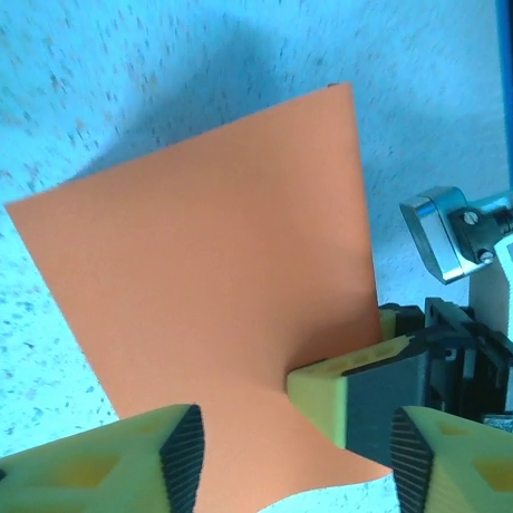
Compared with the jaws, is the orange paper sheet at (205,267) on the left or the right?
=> left
